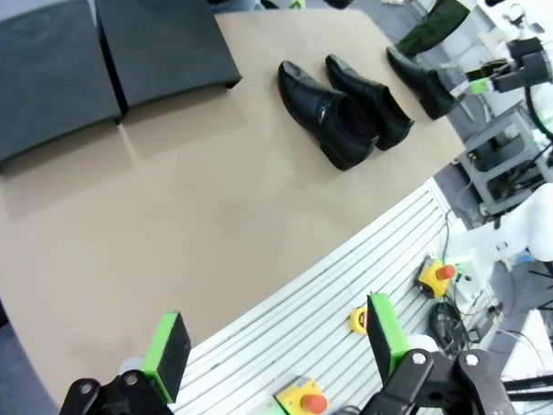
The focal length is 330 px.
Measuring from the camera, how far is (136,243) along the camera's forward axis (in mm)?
453

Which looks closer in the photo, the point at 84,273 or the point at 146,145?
the point at 84,273

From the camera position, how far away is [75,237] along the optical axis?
1.365 ft

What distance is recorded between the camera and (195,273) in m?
0.475

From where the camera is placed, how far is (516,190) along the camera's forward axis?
2.199 meters

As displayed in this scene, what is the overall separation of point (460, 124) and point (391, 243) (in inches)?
97.90

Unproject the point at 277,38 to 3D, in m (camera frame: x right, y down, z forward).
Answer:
(0.004, -0.414, 0.746)

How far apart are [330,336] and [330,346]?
0.88 inches

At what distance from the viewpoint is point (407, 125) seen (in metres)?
0.693

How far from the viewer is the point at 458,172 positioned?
240.3 centimetres

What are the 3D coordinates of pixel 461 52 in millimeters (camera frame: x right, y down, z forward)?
(2098, -1765, 3099)

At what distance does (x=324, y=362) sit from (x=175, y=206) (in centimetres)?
44.8

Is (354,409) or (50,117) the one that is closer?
(50,117)

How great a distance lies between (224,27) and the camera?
68.6 cm

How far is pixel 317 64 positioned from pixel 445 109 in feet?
1.364

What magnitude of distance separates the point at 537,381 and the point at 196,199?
2.359ft

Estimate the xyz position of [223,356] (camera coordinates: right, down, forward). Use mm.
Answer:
(-98, 279, 577)

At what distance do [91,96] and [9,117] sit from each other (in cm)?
13.0

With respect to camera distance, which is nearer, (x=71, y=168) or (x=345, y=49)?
(x=71, y=168)

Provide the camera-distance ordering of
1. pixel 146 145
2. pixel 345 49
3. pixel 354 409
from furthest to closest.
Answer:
pixel 345 49
pixel 354 409
pixel 146 145

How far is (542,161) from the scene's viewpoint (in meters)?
1.717

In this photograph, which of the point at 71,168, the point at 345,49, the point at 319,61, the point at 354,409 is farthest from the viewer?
the point at 345,49

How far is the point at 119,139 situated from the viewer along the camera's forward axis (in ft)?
1.627
